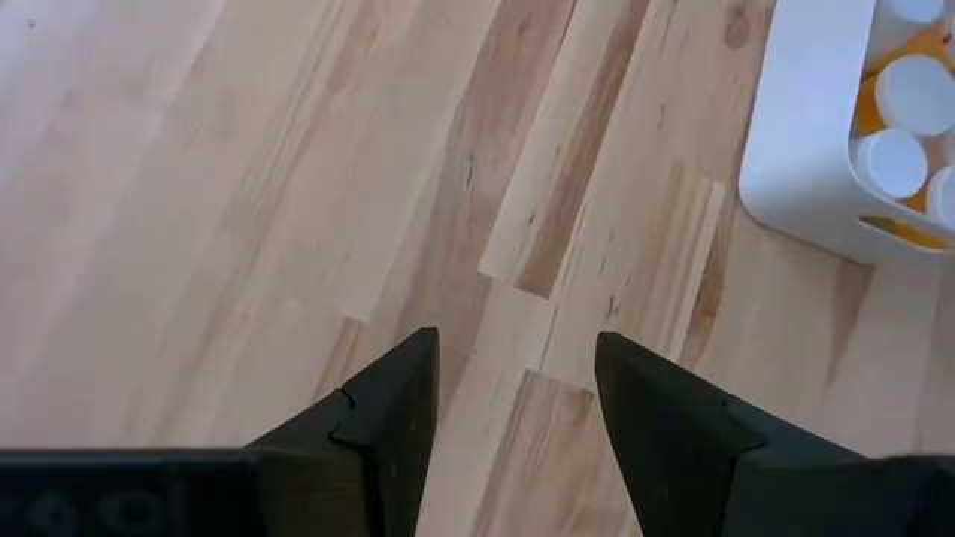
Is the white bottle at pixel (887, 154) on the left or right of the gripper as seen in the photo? right
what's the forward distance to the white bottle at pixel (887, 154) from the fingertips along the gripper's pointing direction 0.154 m
